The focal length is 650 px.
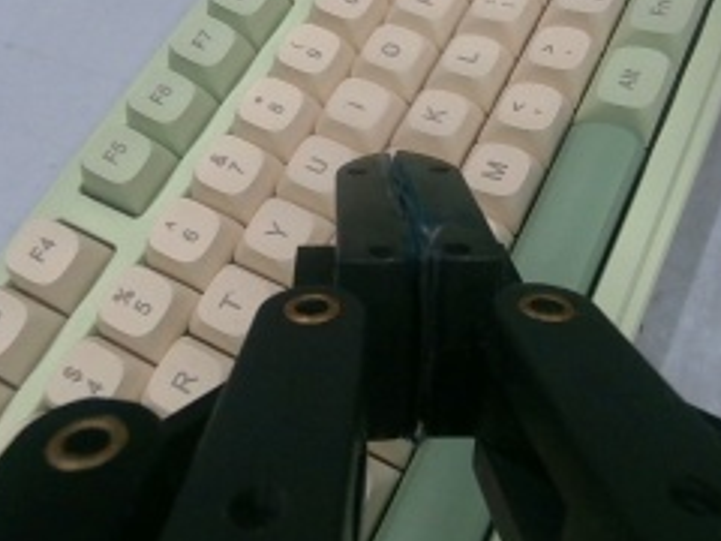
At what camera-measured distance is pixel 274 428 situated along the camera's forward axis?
0.202 ft

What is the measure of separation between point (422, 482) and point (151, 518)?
7.0 centimetres

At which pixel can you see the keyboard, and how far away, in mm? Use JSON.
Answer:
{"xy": [217, 175], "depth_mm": 151}

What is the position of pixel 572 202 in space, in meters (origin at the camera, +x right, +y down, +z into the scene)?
(0.046, -0.015, 0.140)

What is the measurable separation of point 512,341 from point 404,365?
2.0 centimetres

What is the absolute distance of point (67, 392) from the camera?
134 mm

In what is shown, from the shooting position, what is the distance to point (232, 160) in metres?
0.15

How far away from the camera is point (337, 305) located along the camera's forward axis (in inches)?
3.20

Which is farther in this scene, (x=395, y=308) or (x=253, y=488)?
(x=395, y=308)

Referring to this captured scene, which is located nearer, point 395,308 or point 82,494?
point 82,494

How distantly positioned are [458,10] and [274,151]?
0.06 meters

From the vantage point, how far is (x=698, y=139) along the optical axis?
150mm

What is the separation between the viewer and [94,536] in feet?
0.17

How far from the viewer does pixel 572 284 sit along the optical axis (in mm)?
132

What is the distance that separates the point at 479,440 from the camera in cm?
8.9

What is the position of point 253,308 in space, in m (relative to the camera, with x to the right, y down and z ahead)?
(-0.023, 0.008, 0.140)

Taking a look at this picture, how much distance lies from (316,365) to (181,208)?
8.9 centimetres

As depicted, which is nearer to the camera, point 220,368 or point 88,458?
point 88,458
